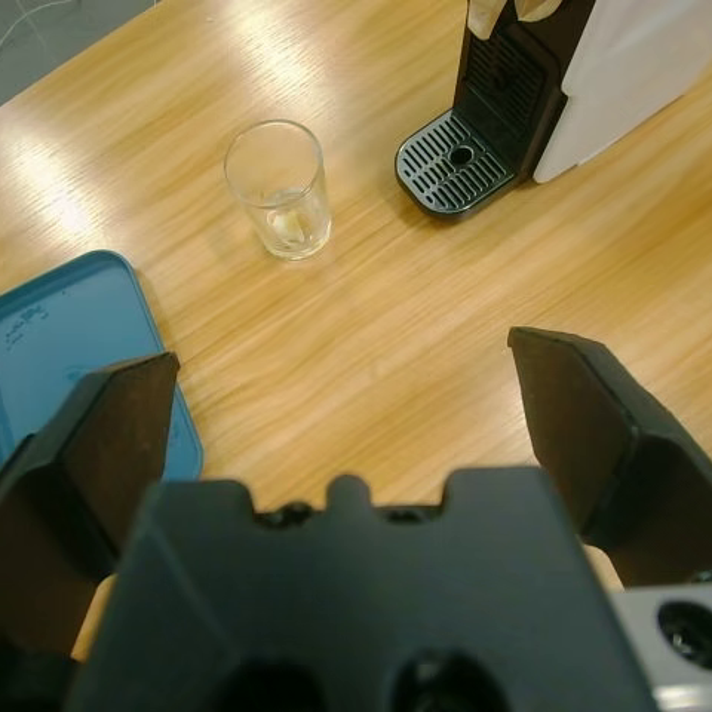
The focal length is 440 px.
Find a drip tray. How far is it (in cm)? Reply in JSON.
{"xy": [448, 169], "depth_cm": 36.5}
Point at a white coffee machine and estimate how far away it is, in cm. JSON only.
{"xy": [558, 85], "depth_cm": 27.1}
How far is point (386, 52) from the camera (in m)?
0.42
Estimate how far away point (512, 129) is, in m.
0.33
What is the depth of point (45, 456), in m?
0.07
